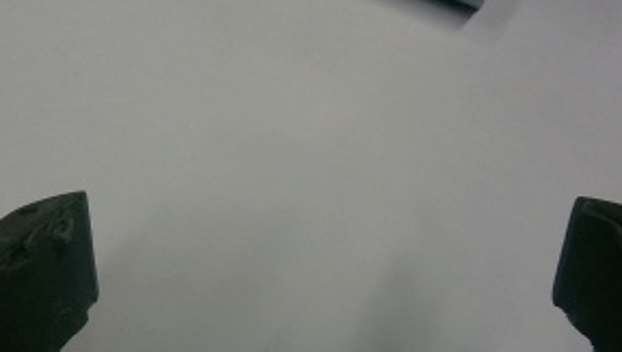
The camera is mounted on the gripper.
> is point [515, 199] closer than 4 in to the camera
no
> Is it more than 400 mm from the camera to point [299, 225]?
no
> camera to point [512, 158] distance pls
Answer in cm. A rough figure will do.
21 cm
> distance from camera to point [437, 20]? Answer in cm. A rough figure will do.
27 cm
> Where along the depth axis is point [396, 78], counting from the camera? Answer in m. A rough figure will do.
0.23 m
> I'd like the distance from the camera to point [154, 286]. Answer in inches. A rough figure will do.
6 in
